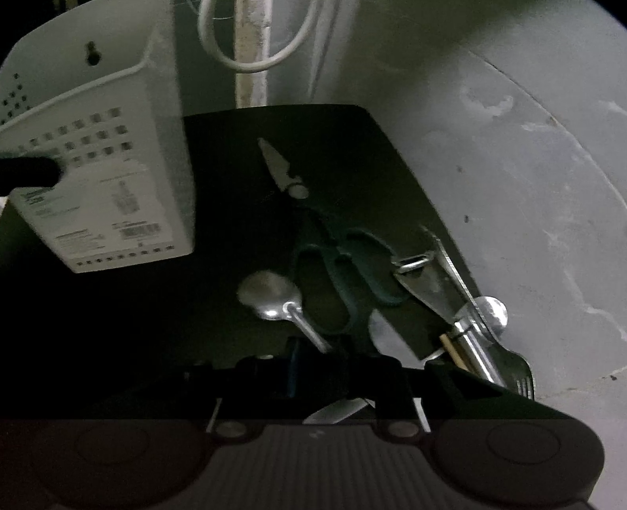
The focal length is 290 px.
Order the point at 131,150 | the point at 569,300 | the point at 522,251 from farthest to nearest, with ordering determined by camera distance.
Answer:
the point at 522,251, the point at 569,300, the point at 131,150

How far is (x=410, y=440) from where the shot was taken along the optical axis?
45 millimetres

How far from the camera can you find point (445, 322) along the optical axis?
0.190 metres

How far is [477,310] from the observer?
0.186 meters

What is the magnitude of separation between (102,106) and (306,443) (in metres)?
0.134

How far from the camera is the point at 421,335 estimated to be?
0.183 meters

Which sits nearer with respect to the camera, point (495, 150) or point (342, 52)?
point (495, 150)

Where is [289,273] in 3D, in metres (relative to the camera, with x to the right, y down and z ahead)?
(-0.016, 0.012, 0.198)

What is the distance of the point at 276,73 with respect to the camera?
498mm

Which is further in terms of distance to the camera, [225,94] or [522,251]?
[225,94]

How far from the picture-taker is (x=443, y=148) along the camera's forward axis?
0.776 feet

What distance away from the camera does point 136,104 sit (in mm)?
92

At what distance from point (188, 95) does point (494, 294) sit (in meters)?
0.729

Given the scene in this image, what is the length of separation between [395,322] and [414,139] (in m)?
0.192

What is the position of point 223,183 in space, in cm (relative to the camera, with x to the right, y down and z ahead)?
(-7.5, -6.0, 23.4)

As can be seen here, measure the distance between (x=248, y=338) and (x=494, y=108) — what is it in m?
0.237

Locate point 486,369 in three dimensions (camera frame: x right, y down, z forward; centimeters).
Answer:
(11.4, 7.3, 15.9)

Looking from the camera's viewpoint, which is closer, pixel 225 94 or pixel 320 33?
pixel 320 33

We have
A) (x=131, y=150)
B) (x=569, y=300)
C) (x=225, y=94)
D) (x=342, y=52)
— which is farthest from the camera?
(x=225, y=94)

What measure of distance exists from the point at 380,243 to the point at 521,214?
0.364ft

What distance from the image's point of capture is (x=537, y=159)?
14.8cm

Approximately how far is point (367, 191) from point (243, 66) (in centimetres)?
31.9

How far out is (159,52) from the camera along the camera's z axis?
0.299 ft
